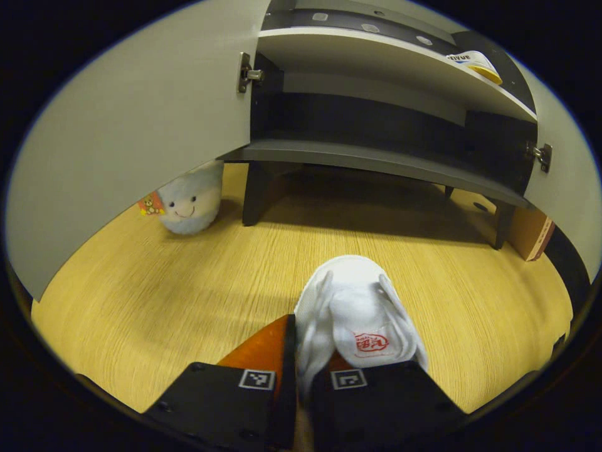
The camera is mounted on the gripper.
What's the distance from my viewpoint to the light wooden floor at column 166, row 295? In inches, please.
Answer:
6.9 in
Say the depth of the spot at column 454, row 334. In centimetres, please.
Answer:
14.1 cm
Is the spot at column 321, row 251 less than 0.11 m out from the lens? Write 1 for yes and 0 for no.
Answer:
0
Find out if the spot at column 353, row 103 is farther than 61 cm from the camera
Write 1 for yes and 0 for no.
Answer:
0
